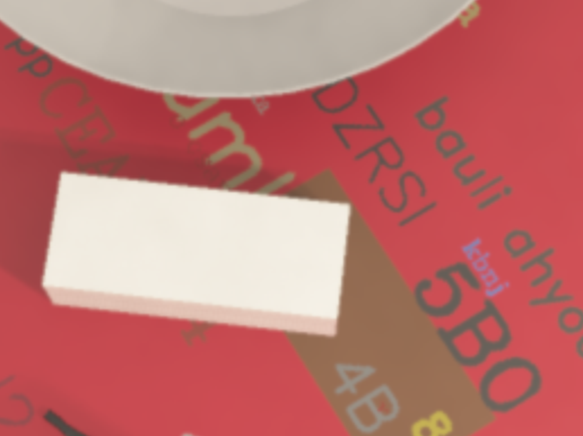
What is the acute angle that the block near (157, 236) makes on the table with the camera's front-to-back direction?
84°
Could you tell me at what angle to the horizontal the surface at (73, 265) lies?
0°
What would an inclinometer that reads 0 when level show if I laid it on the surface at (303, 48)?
41°
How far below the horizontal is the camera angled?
72°
